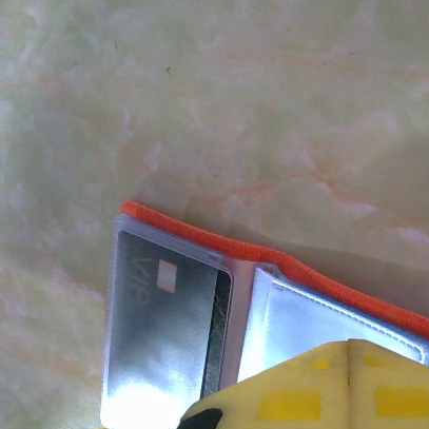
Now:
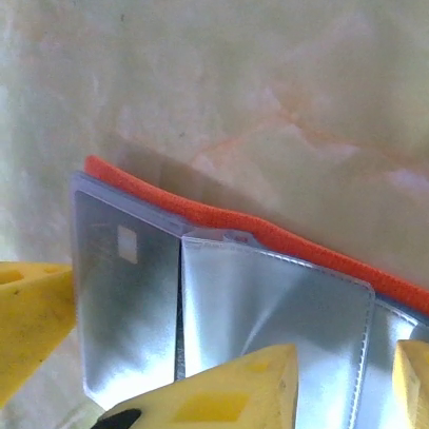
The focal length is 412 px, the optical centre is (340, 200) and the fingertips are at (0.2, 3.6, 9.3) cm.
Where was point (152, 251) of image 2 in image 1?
[191, 282]
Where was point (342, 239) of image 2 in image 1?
[355, 274]
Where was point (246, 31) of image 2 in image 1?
[291, 105]
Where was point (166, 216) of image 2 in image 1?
[206, 251]
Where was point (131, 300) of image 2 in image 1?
[163, 325]
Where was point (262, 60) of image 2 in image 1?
[303, 130]
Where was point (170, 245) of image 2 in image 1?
[210, 276]
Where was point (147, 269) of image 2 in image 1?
[183, 297]
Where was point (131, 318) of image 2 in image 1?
[161, 342]
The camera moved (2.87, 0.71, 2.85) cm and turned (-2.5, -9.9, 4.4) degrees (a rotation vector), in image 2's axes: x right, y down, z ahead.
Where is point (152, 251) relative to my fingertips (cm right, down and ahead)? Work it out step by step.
Same point in image 1: (191, 282)
Lens distortion: small
Without the rotation = (191, 282) rotated by (2.5, 9.9, -4.4) degrees = (274, 268)
Parallax in x = 274 − 152 = 122 px
Pixels from centre = 274 − 340 = -66 px
Depth = (focal length × move right − pixels from centre × move ahead) ÷ parallax = (412 × 2.87 − (-66) × 2.85) ÷ 122 = (1182.44 − (-188.1)) ÷ 122 = 1370.54 ÷ 122 = 11.2 cm
Right of the camera = (x − centre x) × depth ÷ focal length = (152 − 340) × 11.2 ÷ 412 = -5.1 cm
Down from the camera = (y − centre y) × depth ÷ focal length = (251 − 200) × 11.2 ÷ 412 = 1.4 cm
From the fingertips = (right, down, depth) − fingertips = (-5.1, 1.4, 11.2) − (0.2, 3.6, 9.3) = (-5.3, -2.2, 1.9) cm
Between the fingers? no
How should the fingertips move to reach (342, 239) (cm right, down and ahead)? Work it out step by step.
Same point in image 1: (355, 274)
Lens distortion: small
Without the rotation = (355, 274) rotated by (2.5, 9.9, -4.4) degrees = (432, 253)
Parallax in x = 432 − 342 = 90 px
Pixels from centre = 432 − 340 = 92 px
Depth = (focal length × move right − pixels from centre × move ahead) ÷ parallax = (412 × 2.87 − 92 × 2.85) ÷ 90 = (1182.44 − 262.2) ÷ 90 = 920.24 ÷ 90 = 10.2 cm
Right of the camera = (x − centre x) × depth ÷ focal length = (342 − 340) × 10.2 ÷ 412 = 0.0 cm
Down from the camera = (y − centre y) × depth ÷ focal length = (239 − 200) × 10.2 ÷ 412 = 1.0 cm
From the fingertips = (right, down, depth) − fingertips = (0.0, 1.0, 10.2) − (0.2, 3.6, 9.3) = (-0.2, -2.6, 0.9) cm
Between the fingers? no
